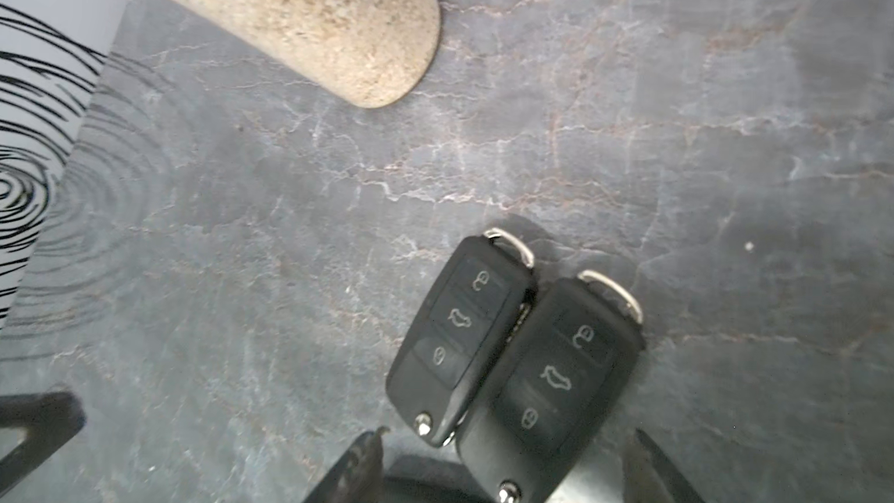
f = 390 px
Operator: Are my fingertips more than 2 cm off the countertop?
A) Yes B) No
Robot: A
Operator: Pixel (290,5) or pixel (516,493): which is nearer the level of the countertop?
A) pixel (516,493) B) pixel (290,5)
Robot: A
